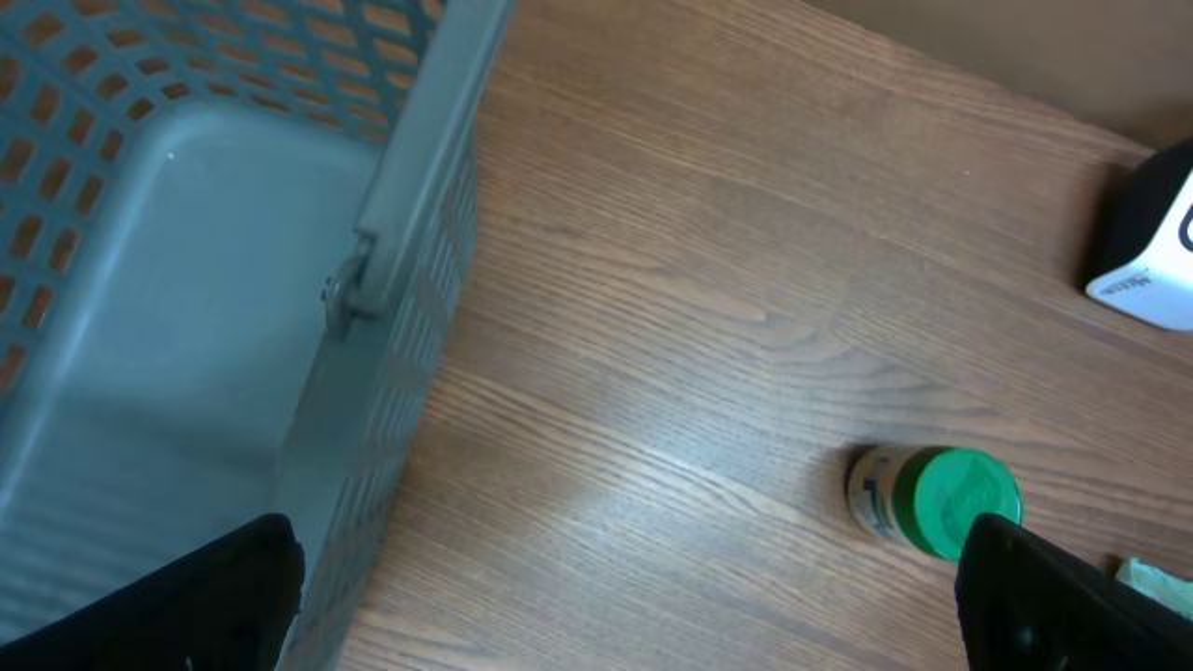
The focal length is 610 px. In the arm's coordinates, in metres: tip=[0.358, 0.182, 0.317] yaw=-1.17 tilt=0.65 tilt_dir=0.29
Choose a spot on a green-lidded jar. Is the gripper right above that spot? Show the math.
Green-lidded jar: at (921, 491)
Where the gripper would land: (555, 473)
Offset right in the image: about 0.173 m
Offset up in the image: about -0.003 m
Image right, in the arm's axes = (cos(yaw), sin(yaw)) = (cos(-1.17), sin(-1.17)) = (0.390, -0.921)
Image up, in the arm's axes = (-sin(yaw), cos(yaw)) = (0.921, 0.390)
Move = offset right * image right + offset up * image up = 0.173 * (0.390, -0.921) + (-0.003) * (0.921, 0.390) = (0.065, -0.161) m
Goal = tip + move = (0.358, 0.182) + (0.065, -0.161) = (0.423, 0.021) m
Length of the move = sqrt(0.065^2 + (-0.161)^2) = 0.174 m
Lined up (within 0.02 m)? 0.174 >= 0.02, so no
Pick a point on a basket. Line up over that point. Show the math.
Basket: at (237, 164)
Where the gripper would land: (555, 473)
Offset right in the image: about -0.226 m
Offset up in the image: about 0.209 m
Image right, in the arm's axes = (cos(yaw), sin(yaw)) = (cos(-1.17), sin(-1.17)) = (0.390, -0.921)
Image up, in the arm's axes = (-sin(yaw), cos(yaw)) = (0.921, 0.390)
Move = offset right * image right + offset up * image up = -0.226 * (0.390, -0.921) + 0.209 * (0.921, 0.390) = (0.104, 0.290) m
Goal = tip + move = (0.358, 0.182) + (0.104, 0.290) = (0.462, 0.472) m
Length of the move = sqrt(0.104^2 + 0.290^2) = 0.308 m
Lined up to begin with (within 0.02 m)? 0.308 >= 0.02, so no
